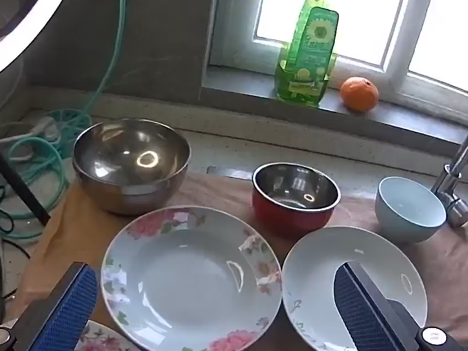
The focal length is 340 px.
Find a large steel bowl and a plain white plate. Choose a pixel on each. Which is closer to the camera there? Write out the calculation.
Large steel bowl: at (130, 164), depth ~ 42.8 cm
Plain white plate: at (316, 258), depth ~ 38.1 cm
Comparison: 38.1 < 42.8
Closer to the camera: plain white plate
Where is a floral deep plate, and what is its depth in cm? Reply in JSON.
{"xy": [188, 278], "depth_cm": 35.1}
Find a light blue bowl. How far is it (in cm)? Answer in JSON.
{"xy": [403, 202], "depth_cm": 45.0}
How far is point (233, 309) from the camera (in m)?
0.325
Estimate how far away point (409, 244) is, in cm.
42.8
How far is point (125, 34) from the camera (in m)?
0.541
